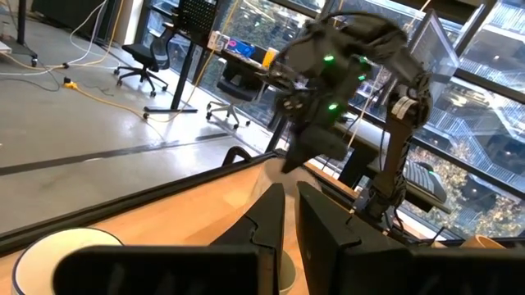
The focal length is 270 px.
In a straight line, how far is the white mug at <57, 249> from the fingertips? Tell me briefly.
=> I'd put it at 0.257m.
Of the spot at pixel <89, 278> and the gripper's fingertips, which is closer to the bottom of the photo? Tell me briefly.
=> The spot at pixel <89, 278> is nearer the bottom of the photo than the gripper's fingertips.
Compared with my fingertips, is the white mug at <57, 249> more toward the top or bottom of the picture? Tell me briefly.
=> The white mug at <57, 249> is nearer the bottom of the picture than the fingertips.
